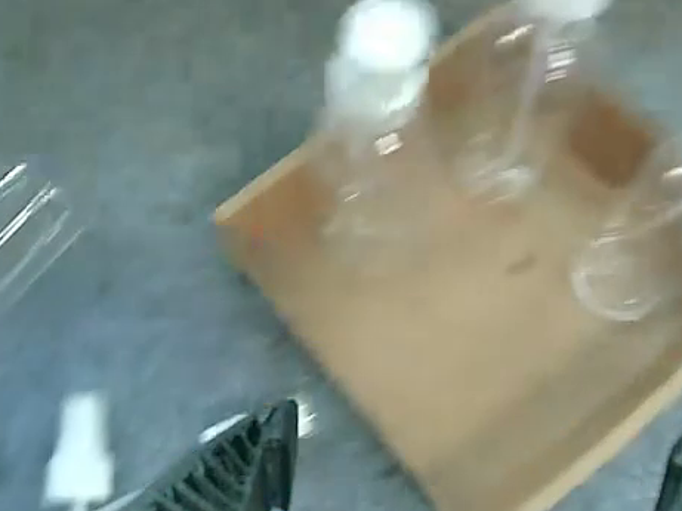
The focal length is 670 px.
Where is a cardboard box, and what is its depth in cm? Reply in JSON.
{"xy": [497, 388], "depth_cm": 27.2}
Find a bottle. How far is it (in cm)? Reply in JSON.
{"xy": [651, 248], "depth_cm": 28.9}
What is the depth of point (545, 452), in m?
0.263
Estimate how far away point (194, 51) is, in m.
0.333
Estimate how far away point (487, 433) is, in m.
0.267
